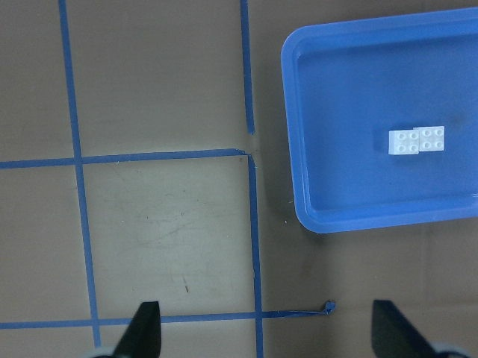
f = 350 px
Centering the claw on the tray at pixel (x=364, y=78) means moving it 15.0 centimetres right and 15.9 centimetres up.
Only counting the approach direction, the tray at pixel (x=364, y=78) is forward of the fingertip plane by 32.6 centimetres.
